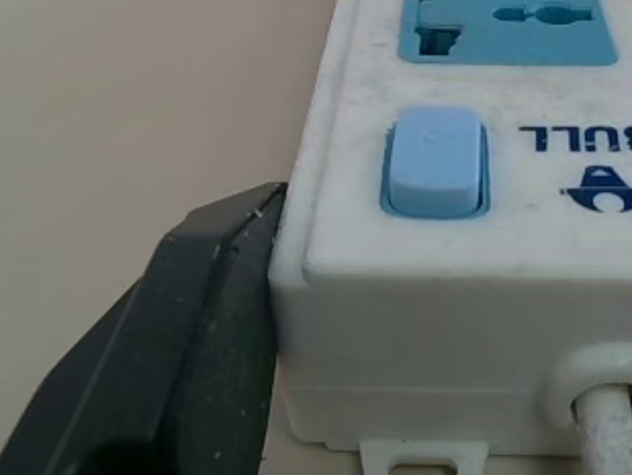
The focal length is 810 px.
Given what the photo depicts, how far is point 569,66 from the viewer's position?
11.3cm

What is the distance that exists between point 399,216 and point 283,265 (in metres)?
0.014

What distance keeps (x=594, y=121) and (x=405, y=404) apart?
4.3cm

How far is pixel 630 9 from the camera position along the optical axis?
12.5cm

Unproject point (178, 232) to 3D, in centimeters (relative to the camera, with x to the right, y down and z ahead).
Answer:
(-1.4, -0.1, 8.7)

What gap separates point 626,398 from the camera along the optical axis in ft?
0.295

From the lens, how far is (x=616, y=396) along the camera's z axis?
90mm

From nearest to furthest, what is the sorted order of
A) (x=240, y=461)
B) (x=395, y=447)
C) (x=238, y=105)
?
(x=240, y=461) < (x=395, y=447) < (x=238, y=105)

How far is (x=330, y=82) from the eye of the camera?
0.117 m

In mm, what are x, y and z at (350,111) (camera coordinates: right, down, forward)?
(5, -17, 109)

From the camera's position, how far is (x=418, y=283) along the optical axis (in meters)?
0.086

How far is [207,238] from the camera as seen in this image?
0.276 ft

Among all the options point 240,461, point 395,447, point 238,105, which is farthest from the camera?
point 238,105

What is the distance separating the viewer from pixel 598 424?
0.089 meters

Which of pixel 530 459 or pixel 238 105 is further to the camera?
pixel 238 105

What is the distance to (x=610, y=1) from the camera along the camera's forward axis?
0.128 meters

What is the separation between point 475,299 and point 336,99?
0.130ft

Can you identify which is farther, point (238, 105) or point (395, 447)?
point (238, 105)

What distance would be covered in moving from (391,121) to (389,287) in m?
0.028

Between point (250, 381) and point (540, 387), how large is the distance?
0.034 m

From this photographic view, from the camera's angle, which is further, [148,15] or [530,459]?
[148,15]

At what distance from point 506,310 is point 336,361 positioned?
21mm

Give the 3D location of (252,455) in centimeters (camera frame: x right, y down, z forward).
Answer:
(-0.6, 2.2, 8.7)
